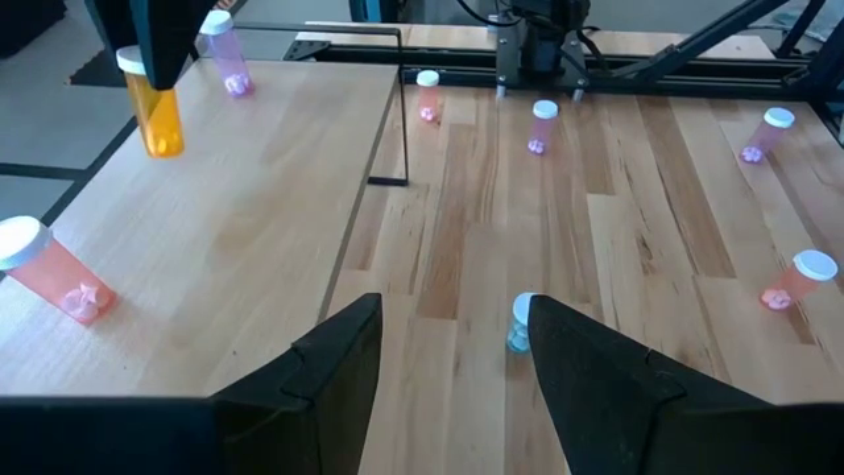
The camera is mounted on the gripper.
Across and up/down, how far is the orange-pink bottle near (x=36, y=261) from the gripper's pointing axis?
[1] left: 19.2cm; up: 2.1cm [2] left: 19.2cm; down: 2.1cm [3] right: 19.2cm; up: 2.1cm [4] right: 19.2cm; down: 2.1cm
[2] left: 19.2cm; down: 2.1cm
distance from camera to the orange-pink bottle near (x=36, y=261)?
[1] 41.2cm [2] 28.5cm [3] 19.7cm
[3] 19.7cm
